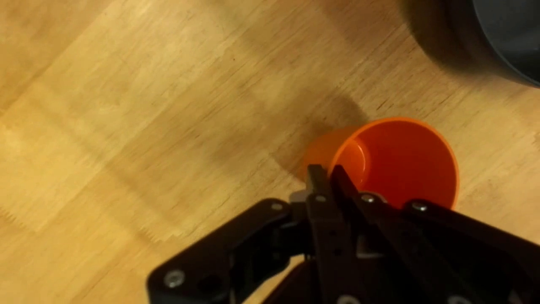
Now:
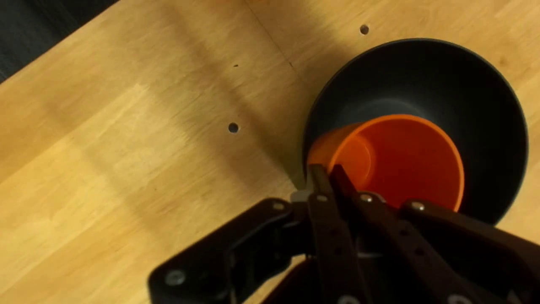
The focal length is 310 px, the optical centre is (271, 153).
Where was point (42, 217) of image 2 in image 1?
[105, 104]
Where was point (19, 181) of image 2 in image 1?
[70, 62]
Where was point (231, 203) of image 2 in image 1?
[324, 70]
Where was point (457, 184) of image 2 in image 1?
moved
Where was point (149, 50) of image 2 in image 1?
out of view
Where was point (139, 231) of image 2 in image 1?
[219, 113]
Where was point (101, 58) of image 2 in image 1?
out of view
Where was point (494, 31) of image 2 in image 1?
out of view
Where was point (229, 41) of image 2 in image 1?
out of view
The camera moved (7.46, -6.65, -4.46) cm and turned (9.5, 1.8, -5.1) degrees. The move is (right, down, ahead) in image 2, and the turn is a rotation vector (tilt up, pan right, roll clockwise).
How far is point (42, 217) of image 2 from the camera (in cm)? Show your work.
Same point in image 1: (105, 104)
Lens distortion: small
Without the rotation = (105, 104) rotated by (-9.5, -1.8, 5.1) degrees = (98, 140)
Disparity in y = 140 − 217 = -77 px
Pixels from centre = 140 − 153 = -13 px
Depth = (focal length × move down − pixels from centre × move ahead) ÷ disparity = (310 × (-6.65) − (-13) × (-4.46)) ÷ (-77) = (-2061.5 − 57.98) ÷ (-77) = -2119.48 ÷ (-77) = 27.5 cm
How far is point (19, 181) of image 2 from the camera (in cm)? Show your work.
Same point in image 1: (70, 62)
Lens distortion: small
Without the rotation = (70, 62) rotated by (-9.5, -1.8, 5.1) degrees = (71, 97)
Disparity in y = 97 − 181 = -84 px
Pixels from centre = 97 − 153 = -56 px
Depth = (focal length × move down − pixels from centre × move ahead) ÷ disparity = (310 × (-6.65) − (-56) × (-4.46)) ÷ (-84) = (-2061.5 − 249.76) ÷ (-84) = -2311.26 ÷ (-84) = 27.5 cm
